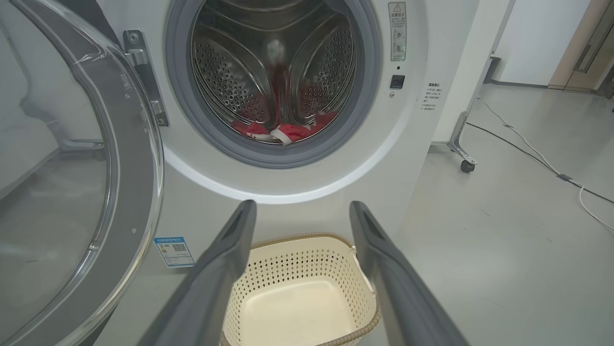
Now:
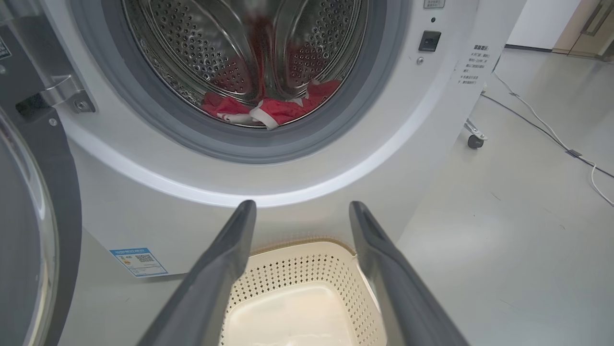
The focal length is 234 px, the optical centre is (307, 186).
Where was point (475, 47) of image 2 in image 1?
[429, 84]
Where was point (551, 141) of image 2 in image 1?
[543, 167]
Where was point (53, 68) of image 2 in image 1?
[149, 96]
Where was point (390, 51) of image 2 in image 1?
[369, 88]
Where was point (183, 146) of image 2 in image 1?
[223, 153]
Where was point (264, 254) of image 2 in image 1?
[273, 246]
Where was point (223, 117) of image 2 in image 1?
[251, 135]
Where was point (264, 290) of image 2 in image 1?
[274, 281]
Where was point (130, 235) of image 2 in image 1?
[173, 224]
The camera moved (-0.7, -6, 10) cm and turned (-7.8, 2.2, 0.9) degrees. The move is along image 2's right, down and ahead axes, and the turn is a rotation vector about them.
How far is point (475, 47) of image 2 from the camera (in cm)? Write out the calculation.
Match in image 1: (429, 84)
Lens distortion: too large to triangulate
Depth ≈ 24.8 cm
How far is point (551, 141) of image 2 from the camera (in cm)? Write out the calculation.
Match in image 1: (543, 167)
Lens distortion: too large to triangulate
Depth ≈ 104.8 cm
